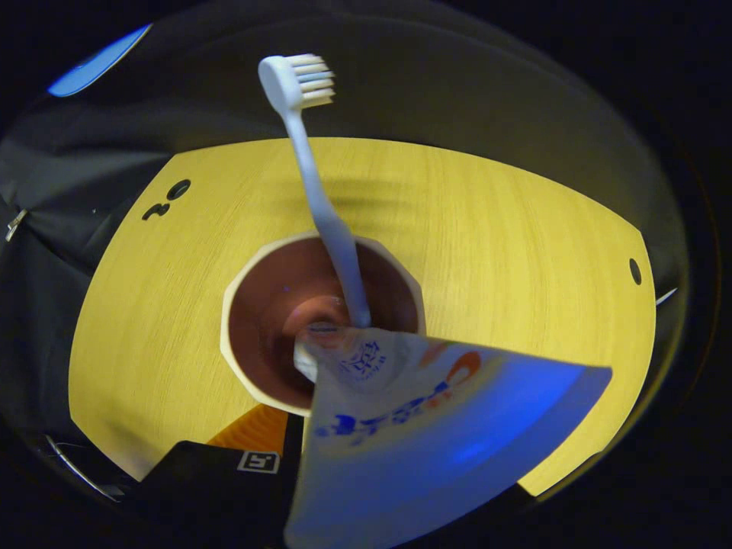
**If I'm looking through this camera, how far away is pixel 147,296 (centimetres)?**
22.8 cm

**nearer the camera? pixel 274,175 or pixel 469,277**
pixel 469,277

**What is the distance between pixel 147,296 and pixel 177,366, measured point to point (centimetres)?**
12.4 cm

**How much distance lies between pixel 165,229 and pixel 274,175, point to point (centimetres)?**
19.4 cm

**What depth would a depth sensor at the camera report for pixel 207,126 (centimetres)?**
28.8 cm

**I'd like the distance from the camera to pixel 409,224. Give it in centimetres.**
26.5 cm

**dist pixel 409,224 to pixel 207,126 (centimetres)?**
39.5 cm

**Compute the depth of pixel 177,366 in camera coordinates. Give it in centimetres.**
19.3 cm

